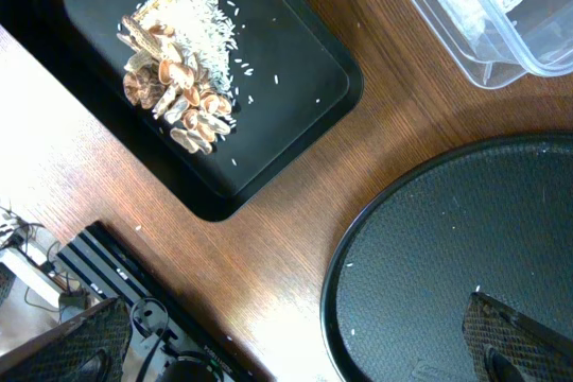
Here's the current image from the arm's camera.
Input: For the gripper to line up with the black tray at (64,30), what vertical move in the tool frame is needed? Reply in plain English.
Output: 6.8cm up.
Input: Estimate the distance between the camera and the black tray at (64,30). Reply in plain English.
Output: Maybe 30.8cm.
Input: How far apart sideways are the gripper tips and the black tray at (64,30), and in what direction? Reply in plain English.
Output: My estimate is 21.3cm left.
